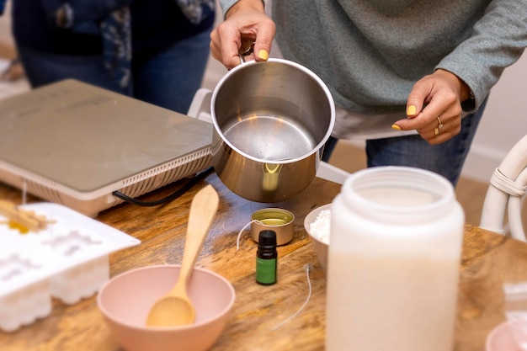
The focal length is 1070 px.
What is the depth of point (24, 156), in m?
1.241
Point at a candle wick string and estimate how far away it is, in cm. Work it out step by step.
Location: (305, 302)
Edge pixels: (274, 330), (311, 266)
Size in pixels = √((311 - 274)² + (330 - 266)²) = 74 px
Actual size ≈ 8.0 cm
Depth = focal length × actual size / size in pixels = 1070 × 8.0 / 74 = 115.7 cm
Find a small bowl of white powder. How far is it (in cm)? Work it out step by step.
Location: (319, 231)
Edge pixels: (318, 207), (324, 272)
Size in pixels = √((324 - 318)² + (272 - 207)²) = 65 px
Actual size ≈ 7.0 cm
Depth = focal length × actual size / size in pixels = 1070 × 7.0 / 65 = 115.2 cm
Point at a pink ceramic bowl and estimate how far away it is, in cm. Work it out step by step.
Location: (316, 240)
Edge pixels: (313, 210), (324, 272)
Size in pixels = √((324 - 313)² + (272 - 210)²) = 63 px
Actual size ≈ 6.6 cm
Depth = focal length × actual size / size in pixels = 1070 × 6.6 / 63 = 112.1 cm
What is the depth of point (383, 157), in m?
1.588
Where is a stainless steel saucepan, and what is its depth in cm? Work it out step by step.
Location: (269, 128)
Edge pixels: (256, 200), (283, 61)
Size in pixels = √((283 - 256)² + (200 - 61)²) = 142 px
Actual size ≈ 17.2 cm
Depth = focal length × actual size / size in pixels = 1070 × 17.2 / 142 = 129.6 cm
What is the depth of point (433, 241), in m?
0.924
